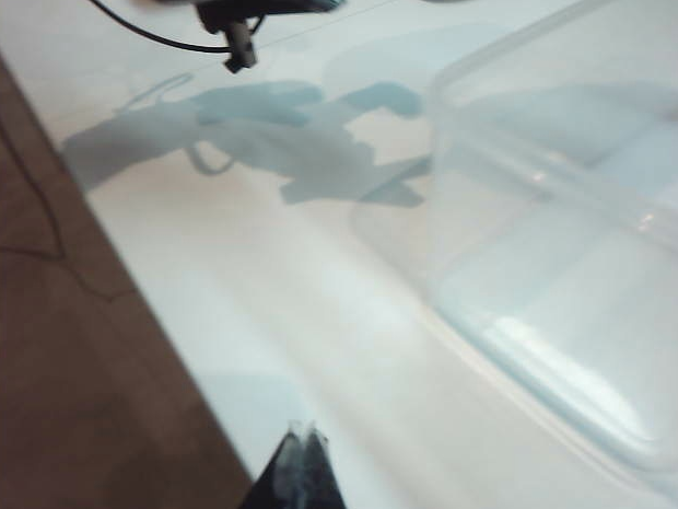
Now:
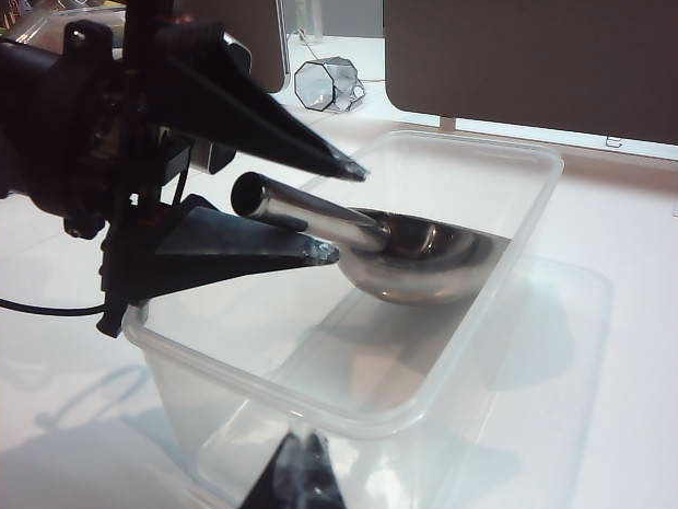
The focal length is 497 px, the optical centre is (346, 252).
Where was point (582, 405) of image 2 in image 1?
out of view
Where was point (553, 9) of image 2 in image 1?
out of view
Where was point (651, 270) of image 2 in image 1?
out of view
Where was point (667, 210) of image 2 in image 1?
out of view
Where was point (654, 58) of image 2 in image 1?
out of view
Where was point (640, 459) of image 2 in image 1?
out of view
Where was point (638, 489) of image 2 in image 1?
out of view
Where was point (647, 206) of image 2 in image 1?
out of view
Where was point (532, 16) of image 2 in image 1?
out of view
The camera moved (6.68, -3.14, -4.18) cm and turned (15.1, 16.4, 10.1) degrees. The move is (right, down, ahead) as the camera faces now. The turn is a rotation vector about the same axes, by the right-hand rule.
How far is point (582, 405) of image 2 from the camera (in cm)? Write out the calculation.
Match in image 1: out of view, so can't triangulate
Depth ~ 29.1 cm
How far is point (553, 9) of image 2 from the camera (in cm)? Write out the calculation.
Match in image 1: out of view, so can't triangulate
Depth ~ 56.9 cm
